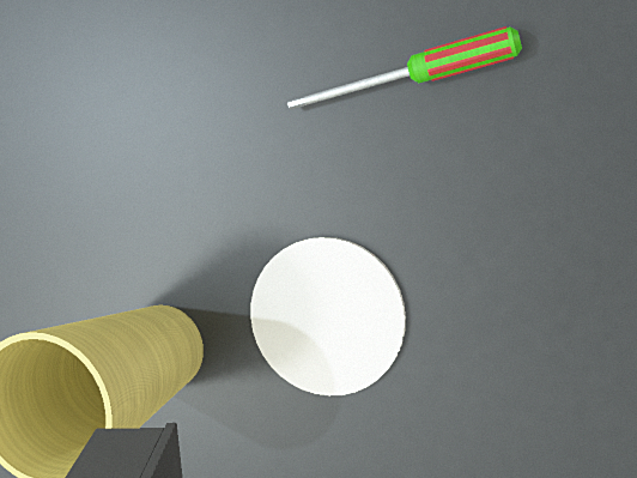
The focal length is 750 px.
the coaster at <328, 316> depth from viewpoint - 416 millimeters
viewer distance to the cup at <62, 398> - 407 millimeters
the screwdriver at <436, 62> z-depth - 370 millimeters
distance camera to the spot at <99, 398> - 425 millimeters
the spot at <190, 109> distance from the spot at <428, 412> - 216 millimeters
the spot at <250, 310> distance from lens - 435 millimeters
distance camera to the spot at <428, 412> - 409 millimeters
depth to the spot at <238, 449> - 448 millimeters
